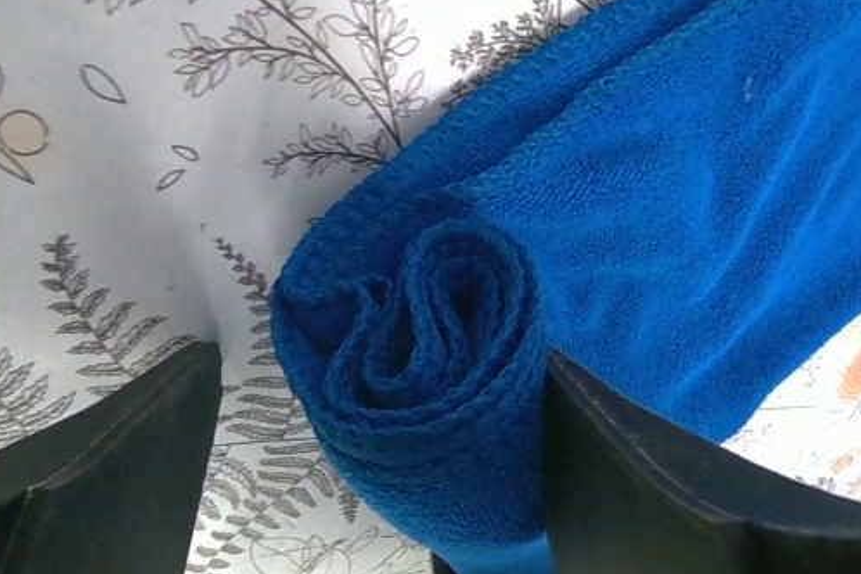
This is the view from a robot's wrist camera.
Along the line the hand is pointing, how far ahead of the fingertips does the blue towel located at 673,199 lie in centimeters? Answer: 4.8
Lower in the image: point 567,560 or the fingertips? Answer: point 567,560
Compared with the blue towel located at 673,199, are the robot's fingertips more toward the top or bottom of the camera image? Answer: bottom
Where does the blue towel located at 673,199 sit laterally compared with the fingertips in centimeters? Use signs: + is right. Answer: +7.4
